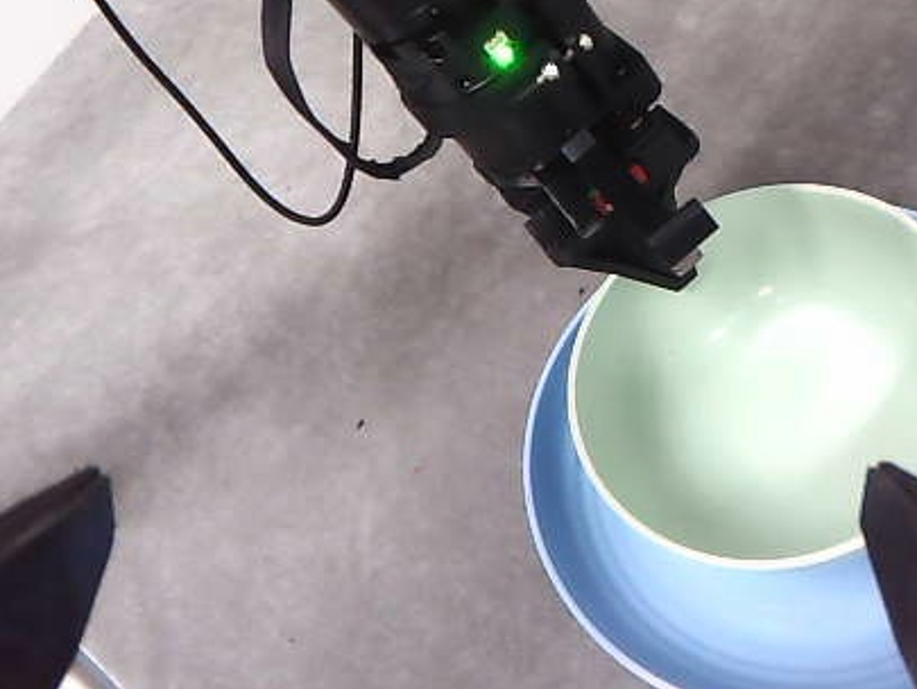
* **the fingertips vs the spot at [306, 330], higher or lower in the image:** lower
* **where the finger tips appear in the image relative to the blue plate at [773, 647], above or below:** above
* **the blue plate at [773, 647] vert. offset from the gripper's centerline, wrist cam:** 18 centimetres down
